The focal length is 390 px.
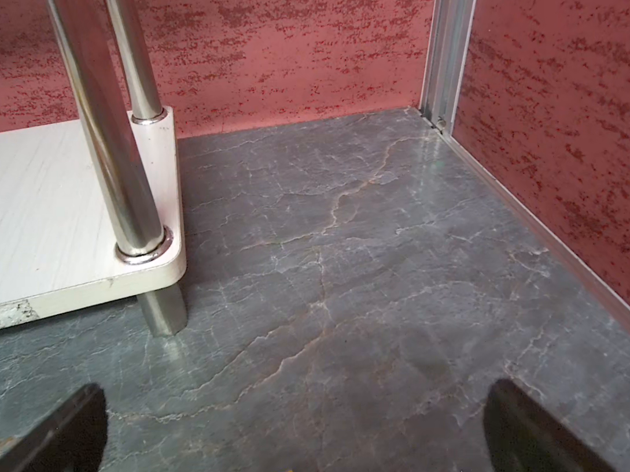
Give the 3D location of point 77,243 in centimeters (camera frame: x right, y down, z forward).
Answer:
(-13.5, 0.3, 21.5)

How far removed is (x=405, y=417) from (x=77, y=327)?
0.681ft

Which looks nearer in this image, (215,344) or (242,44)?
(215,344)

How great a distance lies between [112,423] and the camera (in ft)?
0.70

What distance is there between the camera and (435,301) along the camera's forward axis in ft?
0.88

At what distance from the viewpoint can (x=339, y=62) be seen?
17.78 inches

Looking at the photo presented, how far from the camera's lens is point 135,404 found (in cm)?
22.2

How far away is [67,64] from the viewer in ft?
0.46

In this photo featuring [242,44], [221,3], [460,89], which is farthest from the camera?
[460,89]

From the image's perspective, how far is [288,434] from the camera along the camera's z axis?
21.3 centimetres

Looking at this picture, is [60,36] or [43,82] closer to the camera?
[60,36]

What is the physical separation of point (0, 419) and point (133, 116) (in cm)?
21.8

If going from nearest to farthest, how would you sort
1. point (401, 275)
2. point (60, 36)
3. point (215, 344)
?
point (60, 36) → point (215, 344) → point (401, 275)

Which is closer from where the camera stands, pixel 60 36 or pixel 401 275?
pixel 60 36

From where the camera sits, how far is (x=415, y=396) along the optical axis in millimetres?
227

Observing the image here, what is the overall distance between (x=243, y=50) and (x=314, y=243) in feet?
0.79

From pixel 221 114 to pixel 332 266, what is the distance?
0.26 metres

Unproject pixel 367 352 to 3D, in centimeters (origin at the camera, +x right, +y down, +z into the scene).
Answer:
(3.0, 6.3, 24.5)

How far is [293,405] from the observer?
22.3 centimetres

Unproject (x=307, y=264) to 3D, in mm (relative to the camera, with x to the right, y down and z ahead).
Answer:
(-7, 18, 294)

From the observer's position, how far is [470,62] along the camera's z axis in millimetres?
446

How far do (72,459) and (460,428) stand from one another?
0.18 meters

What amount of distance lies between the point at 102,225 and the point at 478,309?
23.9 cm
